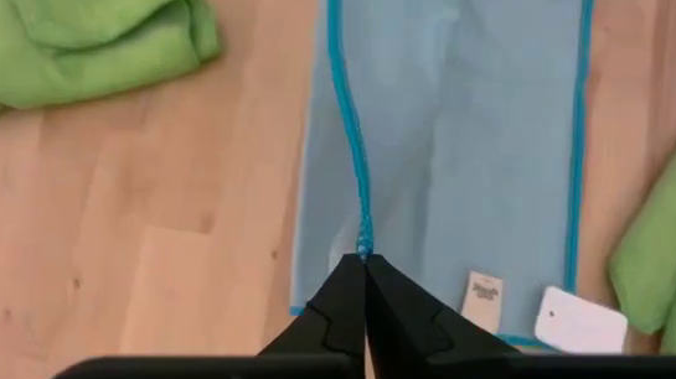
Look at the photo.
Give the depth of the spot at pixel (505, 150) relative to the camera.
27.9 cm
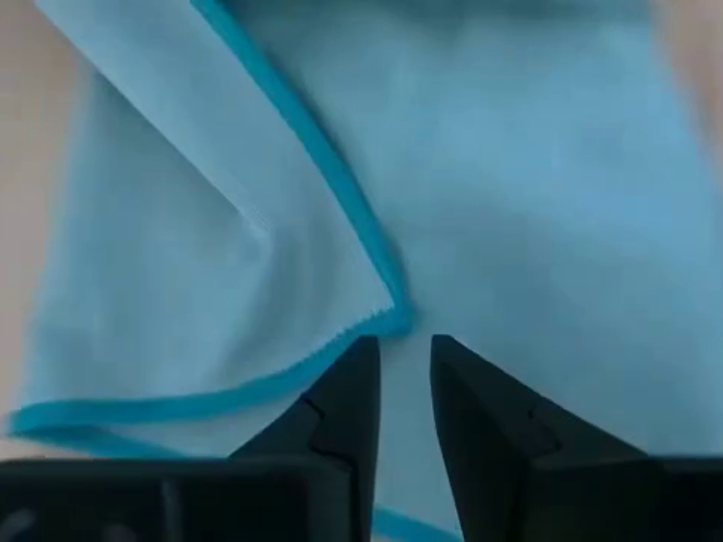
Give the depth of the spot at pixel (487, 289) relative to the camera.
14.2 cm
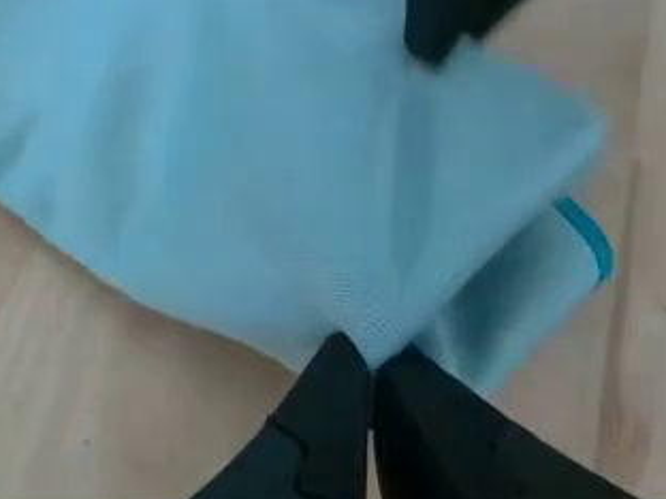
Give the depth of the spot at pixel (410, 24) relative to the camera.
15.2 cm
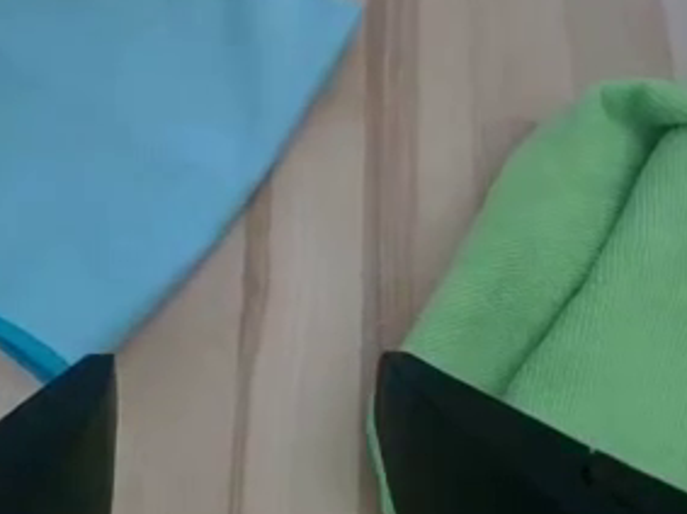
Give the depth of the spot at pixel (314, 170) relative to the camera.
32.9 cm
